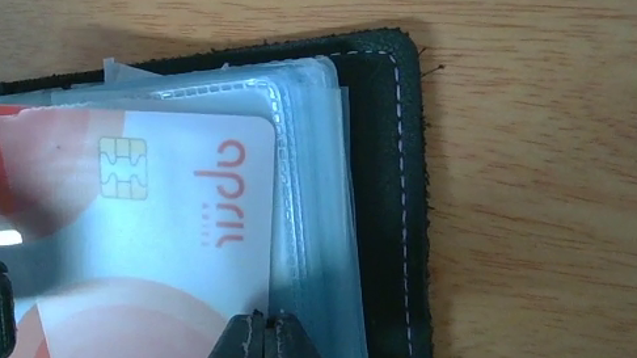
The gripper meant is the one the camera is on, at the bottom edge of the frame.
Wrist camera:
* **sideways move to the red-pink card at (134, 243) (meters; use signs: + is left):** 0.024
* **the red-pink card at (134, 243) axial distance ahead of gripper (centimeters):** 0.6
